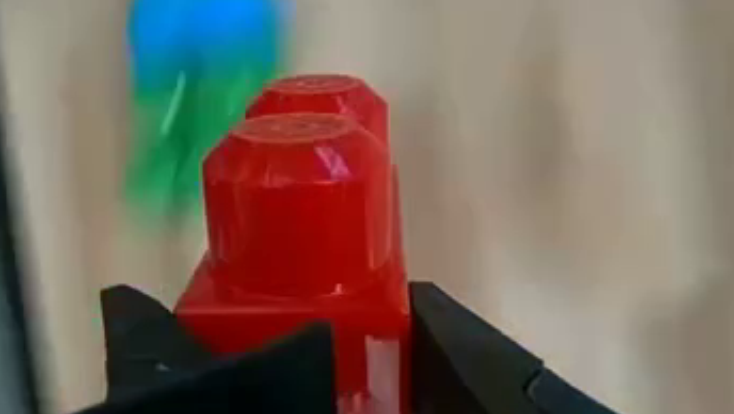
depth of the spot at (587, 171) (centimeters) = 27.8
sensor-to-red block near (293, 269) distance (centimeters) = 9.6
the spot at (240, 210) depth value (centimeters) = 9.5
